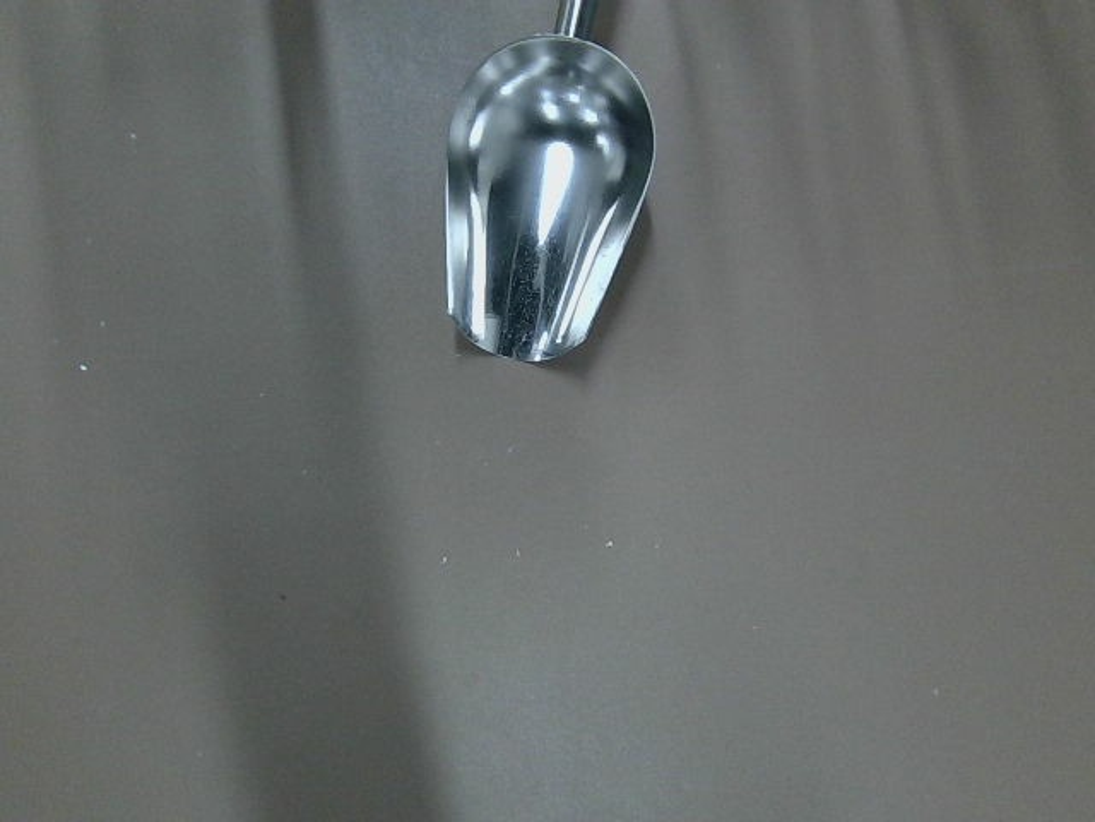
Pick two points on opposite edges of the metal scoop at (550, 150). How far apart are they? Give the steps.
Real size ≈ 14.9 cm
Endpoints: (550, 35), (550, 358)
Size in pixels = 358 - 35 = 323 px
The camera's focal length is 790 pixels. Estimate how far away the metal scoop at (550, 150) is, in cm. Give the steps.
Distance from the camera = focal length * real size / size in pixels = 790 * 14.9 / 323 = 36.4 cm
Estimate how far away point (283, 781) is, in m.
0.38
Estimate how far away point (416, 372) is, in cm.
39.4
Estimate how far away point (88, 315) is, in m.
0.39
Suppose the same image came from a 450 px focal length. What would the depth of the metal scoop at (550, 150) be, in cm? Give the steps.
Distance from the camera = focal length * real size / size in pixels = 450 * 14.9 / 323 = 20.8 cm
